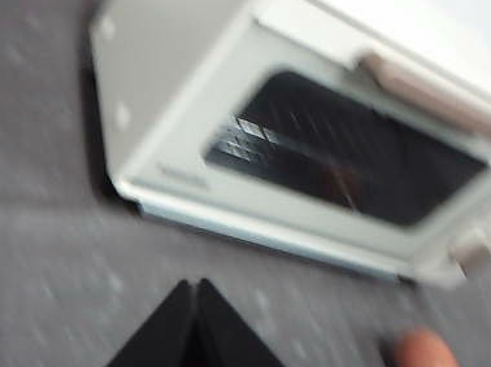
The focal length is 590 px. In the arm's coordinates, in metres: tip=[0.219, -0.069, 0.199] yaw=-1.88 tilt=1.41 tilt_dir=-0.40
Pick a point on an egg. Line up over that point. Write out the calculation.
Egg: at (426, 363)
Where the gripper would land: below the picture
Offset right in the picture: about 0.288 m
Offset up in the picture: about 0.210 m
Picture right, in the arm's axes = (cos(yaw), sin(yaw)) = (cos(-1.88), sin(-1.88)) = (-0.304, -0.953)
Picture up, in the arm's axes = (-sin(yaw), cos(yaw)) = (0.953, -0.304)
Move = offset right * picture right + offset up * picture up = 0.288 * (-0.304, -0.953) + 0.210 * (0.953, -0.304) = (0.113, -0.338) m
New position = tip + move = (0.219, -0.069) + (0.113, -0.338) = (0.332, -0.407) m
Length of the move = sqrt(0.113^2 + (-0.338)^2) = 0.356 m
Lined up before the move (within 0.02 m)? 0.356 >= 0.02, so no
